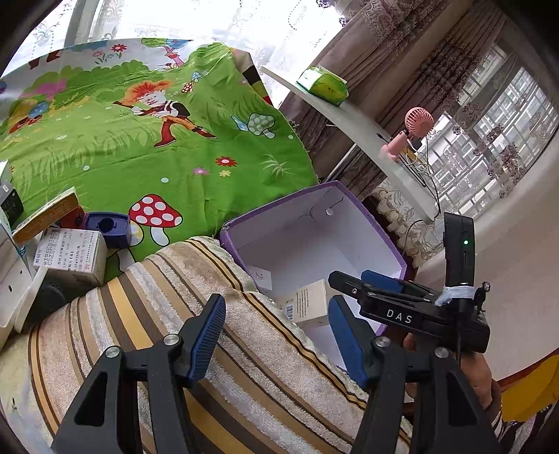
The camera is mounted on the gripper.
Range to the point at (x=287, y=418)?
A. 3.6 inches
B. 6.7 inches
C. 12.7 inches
A.
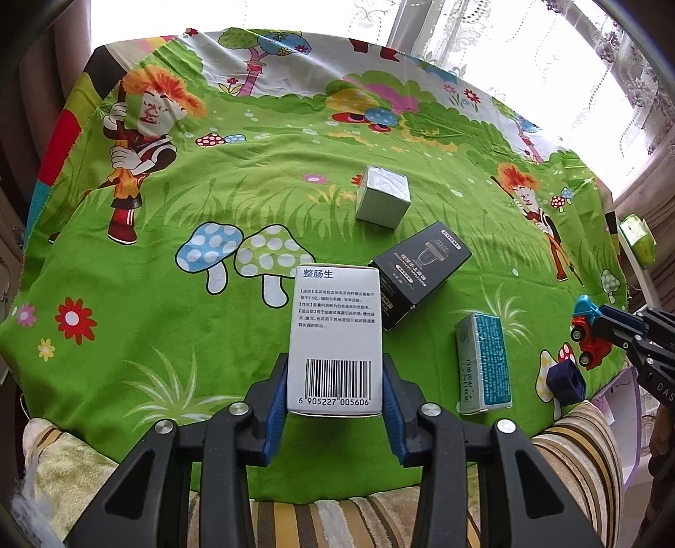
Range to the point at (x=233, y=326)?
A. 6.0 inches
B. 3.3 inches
A.
